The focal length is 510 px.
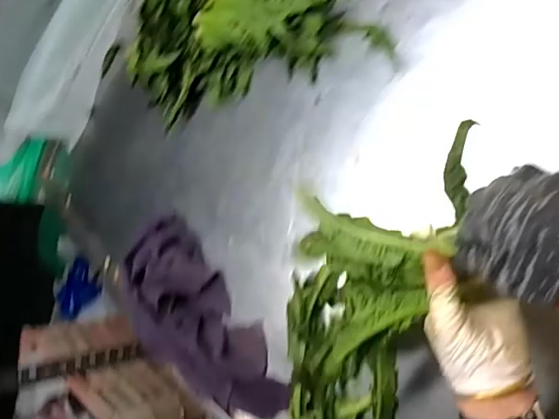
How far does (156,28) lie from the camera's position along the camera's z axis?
2.133 ft

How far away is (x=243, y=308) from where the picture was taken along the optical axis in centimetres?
63.6

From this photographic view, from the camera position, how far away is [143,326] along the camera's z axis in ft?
2.144

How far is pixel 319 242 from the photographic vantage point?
42.6cm

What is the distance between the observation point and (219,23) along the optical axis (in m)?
0.624

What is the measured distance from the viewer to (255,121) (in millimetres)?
642

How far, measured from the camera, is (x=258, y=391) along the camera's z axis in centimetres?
61.5

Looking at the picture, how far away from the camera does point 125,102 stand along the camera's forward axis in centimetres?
76.2

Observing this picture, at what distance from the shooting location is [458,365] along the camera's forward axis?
1.093ft
